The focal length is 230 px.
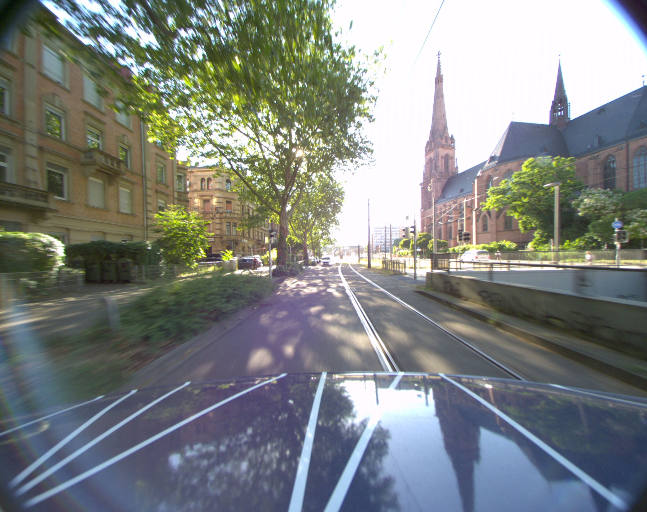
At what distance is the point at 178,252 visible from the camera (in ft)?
51.4

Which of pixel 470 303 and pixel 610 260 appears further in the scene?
pixel 610 260

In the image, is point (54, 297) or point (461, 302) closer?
point (461, 302)

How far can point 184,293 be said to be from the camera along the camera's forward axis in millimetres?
5246

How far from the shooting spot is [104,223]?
15977mm

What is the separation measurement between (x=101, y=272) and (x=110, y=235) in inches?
210

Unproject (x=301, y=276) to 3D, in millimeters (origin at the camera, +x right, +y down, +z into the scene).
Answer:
(-1928, 1457, 18882)

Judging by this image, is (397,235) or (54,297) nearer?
(54,297)

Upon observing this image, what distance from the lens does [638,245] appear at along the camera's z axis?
24.0 meters

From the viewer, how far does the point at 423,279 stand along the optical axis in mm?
17865

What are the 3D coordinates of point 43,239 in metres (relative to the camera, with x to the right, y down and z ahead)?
(-10.53, -0.71, 8.50)

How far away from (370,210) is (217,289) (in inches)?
836

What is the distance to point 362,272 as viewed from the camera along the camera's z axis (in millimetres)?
25225

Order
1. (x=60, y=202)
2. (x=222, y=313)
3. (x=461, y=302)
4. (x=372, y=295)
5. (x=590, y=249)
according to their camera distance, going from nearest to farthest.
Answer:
1. (x=222, y=313)
2. (x=461, y=302)
3. (x=372, y=295)
4. (x=60, y=202)
5. (x=590, y=249)

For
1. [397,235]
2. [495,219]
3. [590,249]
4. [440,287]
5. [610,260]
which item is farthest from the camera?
[495,219]

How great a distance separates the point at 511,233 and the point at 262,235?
2159 inches

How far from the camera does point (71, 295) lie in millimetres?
8963

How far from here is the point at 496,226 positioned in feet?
162

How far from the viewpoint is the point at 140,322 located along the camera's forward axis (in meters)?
4.15

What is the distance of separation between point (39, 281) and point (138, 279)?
14.8 ft

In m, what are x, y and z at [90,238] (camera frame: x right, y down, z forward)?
(-15.76, -1.34, 15.28)

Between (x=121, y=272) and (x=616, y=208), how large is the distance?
5042 cm

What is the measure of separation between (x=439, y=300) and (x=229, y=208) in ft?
126
